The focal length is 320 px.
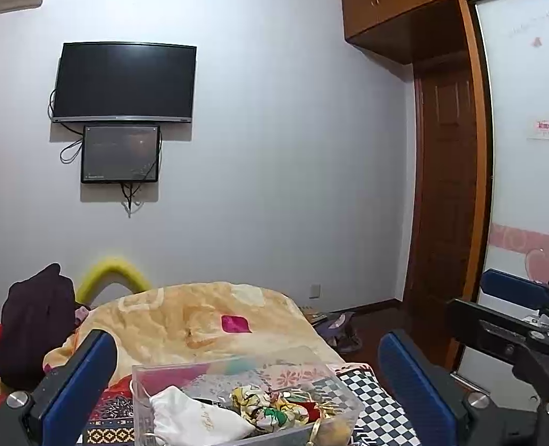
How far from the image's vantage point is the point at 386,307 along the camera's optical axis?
2521mm

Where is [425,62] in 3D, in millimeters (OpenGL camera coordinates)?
(1254, 1317, -2152)

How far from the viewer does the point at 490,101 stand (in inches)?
46.68

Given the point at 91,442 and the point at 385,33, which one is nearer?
the point at 91,442

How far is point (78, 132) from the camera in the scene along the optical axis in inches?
53.45

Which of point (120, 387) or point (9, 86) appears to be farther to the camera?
point (9, 86)

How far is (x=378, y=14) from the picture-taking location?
1.69 m

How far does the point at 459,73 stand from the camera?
1.86m

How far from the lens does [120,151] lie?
4.626ft

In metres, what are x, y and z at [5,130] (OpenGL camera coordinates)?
(-1.373, 0.516, -1.155)

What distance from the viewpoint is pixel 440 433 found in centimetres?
6.7

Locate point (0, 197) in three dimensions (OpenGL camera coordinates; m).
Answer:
(-1.405, 0.158, -1.186)

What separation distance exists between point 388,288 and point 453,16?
2.13 m

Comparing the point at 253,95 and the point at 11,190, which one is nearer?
the point at 11,190

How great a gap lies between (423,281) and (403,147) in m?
1.08

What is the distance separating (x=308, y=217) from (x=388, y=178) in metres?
0.81

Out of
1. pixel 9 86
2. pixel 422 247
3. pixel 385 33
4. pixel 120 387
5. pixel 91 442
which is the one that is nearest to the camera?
pixel 91 442

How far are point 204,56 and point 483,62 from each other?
4.893 feet

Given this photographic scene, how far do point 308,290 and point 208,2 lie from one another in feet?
6.54

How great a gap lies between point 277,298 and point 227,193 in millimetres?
856

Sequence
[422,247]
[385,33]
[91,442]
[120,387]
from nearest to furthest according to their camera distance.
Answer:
1. [91,442]
2. [120,387]
3. [385,33]
4. [422,247]

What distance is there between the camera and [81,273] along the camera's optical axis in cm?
144.6

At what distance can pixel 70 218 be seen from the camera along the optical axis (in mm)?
1393
